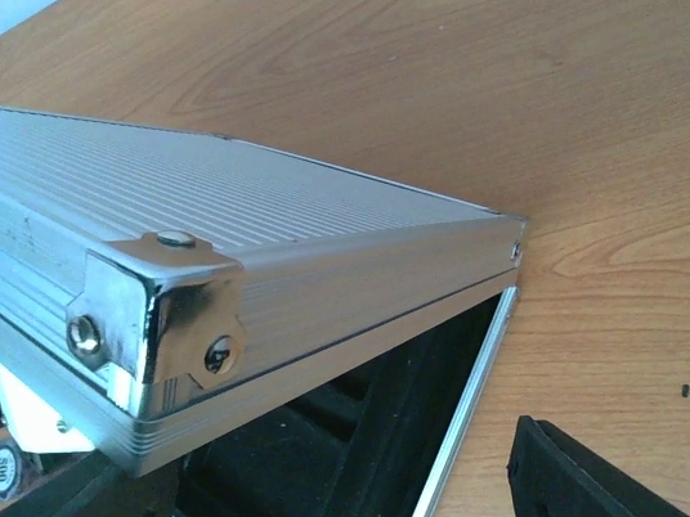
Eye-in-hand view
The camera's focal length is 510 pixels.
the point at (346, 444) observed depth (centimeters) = 28
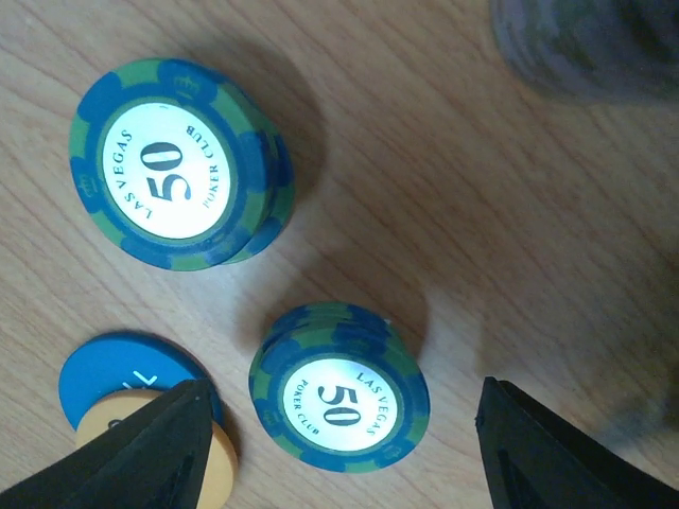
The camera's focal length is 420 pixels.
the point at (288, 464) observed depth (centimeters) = 12
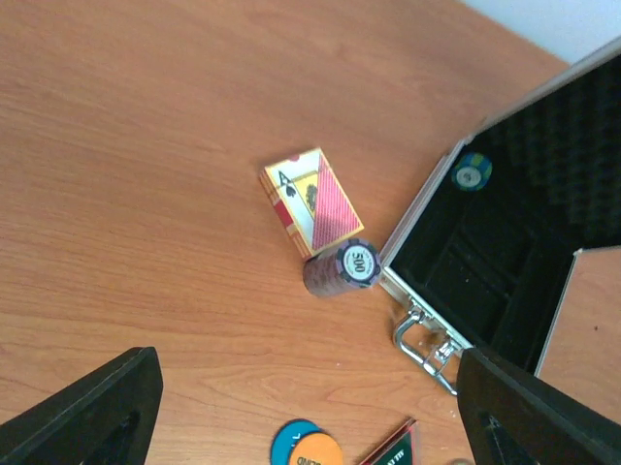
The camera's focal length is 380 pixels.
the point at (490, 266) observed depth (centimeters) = 43
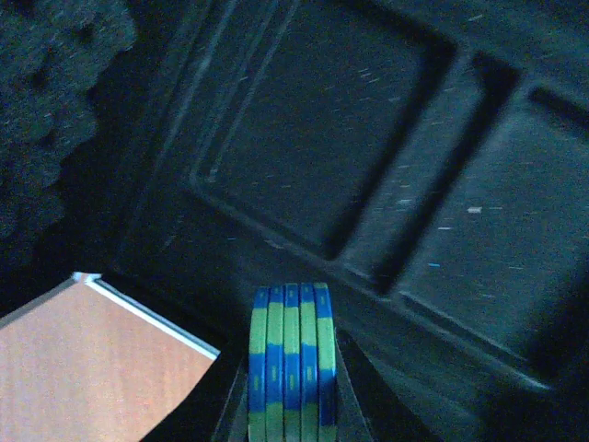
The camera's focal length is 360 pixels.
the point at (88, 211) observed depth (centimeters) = 14
